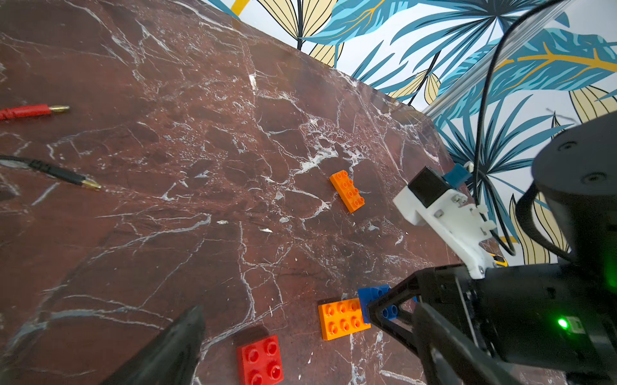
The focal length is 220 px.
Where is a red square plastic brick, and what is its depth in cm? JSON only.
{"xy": [260, 365], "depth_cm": 17.6}
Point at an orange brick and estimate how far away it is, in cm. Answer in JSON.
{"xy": [339, 314], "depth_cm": 24.2}
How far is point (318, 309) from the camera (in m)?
0.24
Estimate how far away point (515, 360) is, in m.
0.13
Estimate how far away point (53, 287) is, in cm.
15.2
